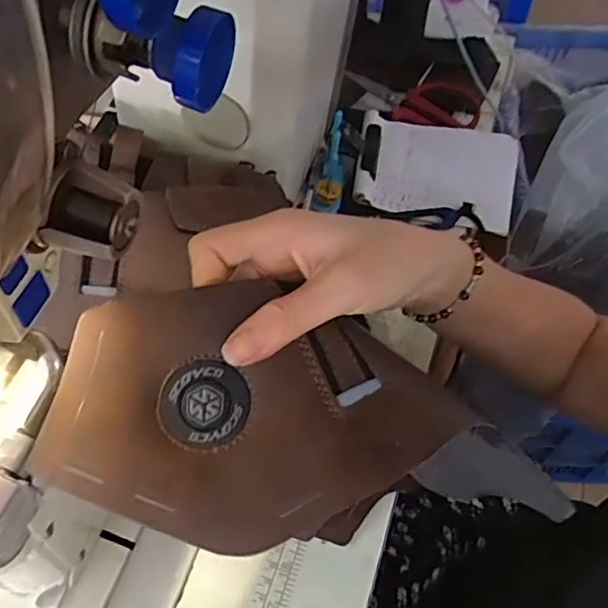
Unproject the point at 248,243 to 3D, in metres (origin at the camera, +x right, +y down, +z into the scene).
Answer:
(-0.025, -0.027, 0.269)

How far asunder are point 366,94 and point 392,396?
41.5 cm

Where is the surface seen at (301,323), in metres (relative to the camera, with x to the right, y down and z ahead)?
(-0.001, 0.008, 0.256)

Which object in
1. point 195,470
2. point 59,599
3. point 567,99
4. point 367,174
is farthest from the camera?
point 567,99

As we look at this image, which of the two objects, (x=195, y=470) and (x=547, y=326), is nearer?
(x=195, y=470)

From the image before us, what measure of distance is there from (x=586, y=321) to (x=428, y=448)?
21.2cm

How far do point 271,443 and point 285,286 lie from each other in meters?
0.073

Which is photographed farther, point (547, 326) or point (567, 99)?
point (567, 99)

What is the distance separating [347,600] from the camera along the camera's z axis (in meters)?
0.378

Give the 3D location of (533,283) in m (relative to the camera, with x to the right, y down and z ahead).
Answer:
(0.155, -0.014, 0.404)

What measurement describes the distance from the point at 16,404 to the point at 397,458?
0.163 m

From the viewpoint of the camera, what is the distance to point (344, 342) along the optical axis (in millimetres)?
283

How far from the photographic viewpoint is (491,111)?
60.2 centimetres

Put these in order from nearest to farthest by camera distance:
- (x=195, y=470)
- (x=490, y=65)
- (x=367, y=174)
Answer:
1. (x=195, y=470)
2. (x=367, y=174)
3. (x=490, y=65)

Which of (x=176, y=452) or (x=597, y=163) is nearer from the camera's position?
(x=176, y=452)

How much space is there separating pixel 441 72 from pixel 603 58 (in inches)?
20.78

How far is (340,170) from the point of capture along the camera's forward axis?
557 mm

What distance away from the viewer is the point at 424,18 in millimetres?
626

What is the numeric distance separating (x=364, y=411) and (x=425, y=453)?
3.2 centimetres

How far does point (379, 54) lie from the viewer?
61.7cm

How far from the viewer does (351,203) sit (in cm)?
52.9

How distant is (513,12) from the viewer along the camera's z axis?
50.30 inches

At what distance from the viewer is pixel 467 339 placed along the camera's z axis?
1.196ft
